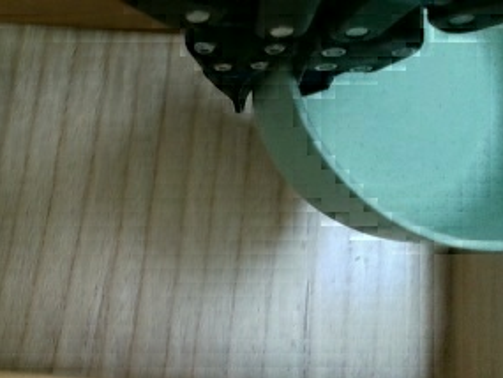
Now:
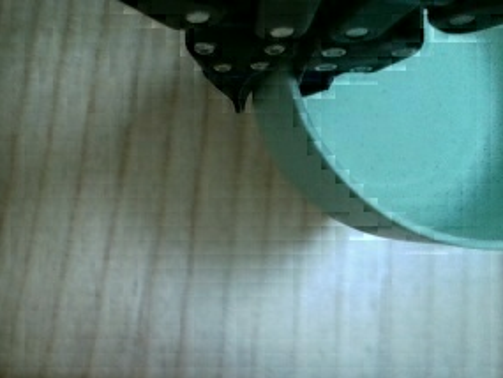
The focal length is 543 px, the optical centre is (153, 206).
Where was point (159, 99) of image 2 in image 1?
[116, 133]
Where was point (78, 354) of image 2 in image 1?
[46, 347]
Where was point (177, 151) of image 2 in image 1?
[131, 176]
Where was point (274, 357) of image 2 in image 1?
[211, 351]
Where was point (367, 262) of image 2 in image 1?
[292, 269]
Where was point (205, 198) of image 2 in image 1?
[154, 216]
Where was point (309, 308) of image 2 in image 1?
[242, 309]
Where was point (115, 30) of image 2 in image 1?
[82, 76]
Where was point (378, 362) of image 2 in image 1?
[300, 355]
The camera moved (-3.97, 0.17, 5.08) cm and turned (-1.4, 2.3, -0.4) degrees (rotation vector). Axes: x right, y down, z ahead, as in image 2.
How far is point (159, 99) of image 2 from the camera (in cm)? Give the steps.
Match in image 1: (116, 133)
Lens distortion: small
With the camera's turn undone = (116, 133) rotated by (1.4, -2.3, 0.4) degrees = (94, 119)
Disparity in x = 94 - 159 = -65 px
Pixels from centre = 94 - 153 = -59 px
Depth = (focal length * move right - pixels from centre * move ahead) / disparity = (543 * (-3.97) - (-59) * 5.08) / (-65) = (-2155.71 - (-299.72)) / (-65) = -1855.99 / (-65) = 28.6 cm
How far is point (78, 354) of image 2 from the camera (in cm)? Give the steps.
Match in image 1: (46, 347)
Lens distortion: small
With the camera's turn undone = (46, 347) rotated by (1.4, -2.3, 0.4) degrees = (23, 333)
Disparity in x = 23 - 78 = -55 px
Pixels from centre = 23 - 153 = -130 px
Depth = (focal length * move right - pixels from centre * move ahead) / disparity = (543 * (-3.97) - (-130) * 5.08) / (-55) = (-2155.71 - (-660.4)) / (-55) = -1495.31 / (-55) = 27.2 cm
